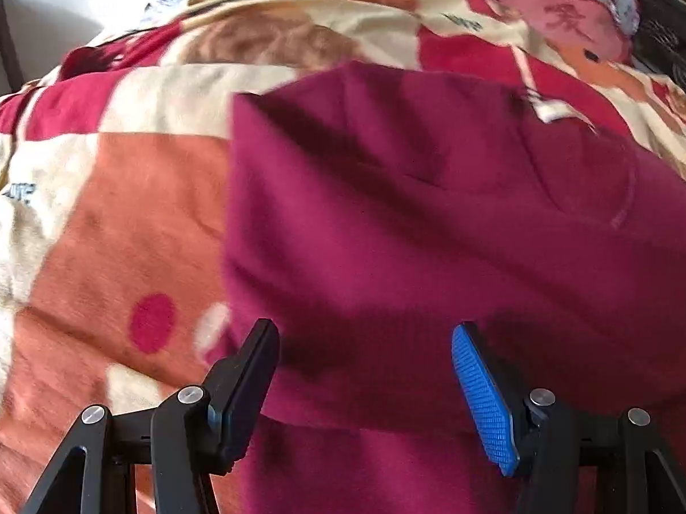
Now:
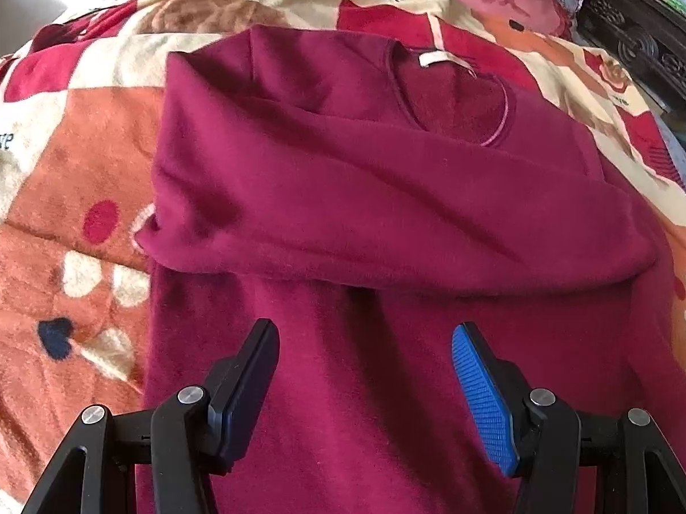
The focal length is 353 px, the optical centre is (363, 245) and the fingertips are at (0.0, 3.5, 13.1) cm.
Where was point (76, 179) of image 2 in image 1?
[115, 258]
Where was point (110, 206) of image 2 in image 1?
[163, 302]
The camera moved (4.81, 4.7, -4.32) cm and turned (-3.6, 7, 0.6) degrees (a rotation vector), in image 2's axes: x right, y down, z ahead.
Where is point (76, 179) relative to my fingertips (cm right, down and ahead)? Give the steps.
In image 1: (115, 258)
Lens distortion: too large to triangulate
Depth ≈ 18.9 cm
Right of the camera ≈ -20.8 cm
Down from the camera ≈ -4.7 cm
From the fingertips = (right, down, depth) − fingertips = (-20.8, -4.7, 18.9) − (0.0, 3.5, 13.1) = (-20.8, -8.2, 5.8) cm
If I closed now, would that point be between the fingertips? no
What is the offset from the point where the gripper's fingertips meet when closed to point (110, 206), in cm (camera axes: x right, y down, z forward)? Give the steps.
In image 1: (163, 302)
Lens distortion: too large to triangulate
Depth ≈ 19.0 cm
Right of the camera ≈ -16.9 cm
Down from the camera ≈ -2.6 cm
From the fingertips = (right, down, depth) − fingertips = (-16.9, -2.6, 19.0) − (0.0, 3.5, 13.1) = (-16.9, -6.1, 5.9) cm
If I closed now, would that point be between the fingertips? no
